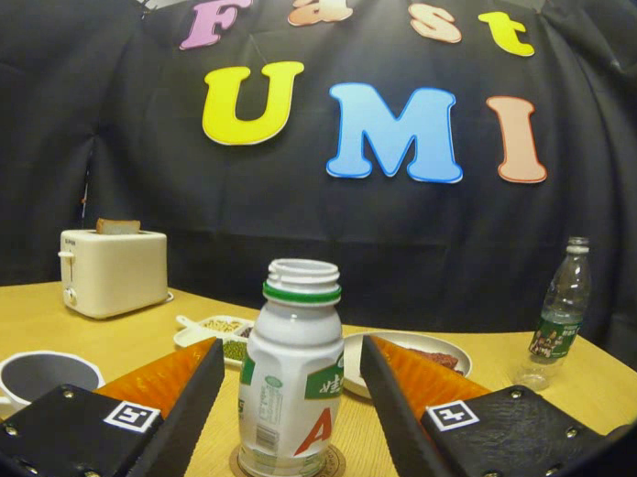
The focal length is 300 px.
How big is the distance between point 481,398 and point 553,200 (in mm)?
860

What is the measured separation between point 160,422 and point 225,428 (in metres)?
0.235

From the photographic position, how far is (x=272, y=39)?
0.809 meters

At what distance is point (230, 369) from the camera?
36.7cm

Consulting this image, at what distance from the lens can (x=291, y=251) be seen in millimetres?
823

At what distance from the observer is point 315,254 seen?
0.808 metres

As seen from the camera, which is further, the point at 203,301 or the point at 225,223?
the point at 225,223

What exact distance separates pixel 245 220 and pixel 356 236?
0.322m

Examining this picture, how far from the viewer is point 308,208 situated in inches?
31.65

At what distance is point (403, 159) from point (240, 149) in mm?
475

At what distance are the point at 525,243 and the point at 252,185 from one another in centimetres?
79.9

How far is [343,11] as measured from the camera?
2.425ft

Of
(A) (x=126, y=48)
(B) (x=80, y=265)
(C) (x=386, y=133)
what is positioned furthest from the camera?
(A) (x=126, y=48)

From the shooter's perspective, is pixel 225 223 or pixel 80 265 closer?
pixel 80 265

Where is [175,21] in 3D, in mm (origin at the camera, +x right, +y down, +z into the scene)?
(-631, -1134, 895)

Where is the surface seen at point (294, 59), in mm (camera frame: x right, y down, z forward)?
(-65, -655, 796)

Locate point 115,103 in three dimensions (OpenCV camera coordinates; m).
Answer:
(-0.856, -0.651, 0.935)

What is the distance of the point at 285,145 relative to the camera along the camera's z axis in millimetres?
810

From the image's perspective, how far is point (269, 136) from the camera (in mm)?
822

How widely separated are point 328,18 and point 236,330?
3.555ft

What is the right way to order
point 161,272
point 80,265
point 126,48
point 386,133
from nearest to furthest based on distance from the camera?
point 80,265 → point 161,272 → point 386,133 → point 126,48

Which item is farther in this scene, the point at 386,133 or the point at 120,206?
the point at 120,206

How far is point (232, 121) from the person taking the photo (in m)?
0.848
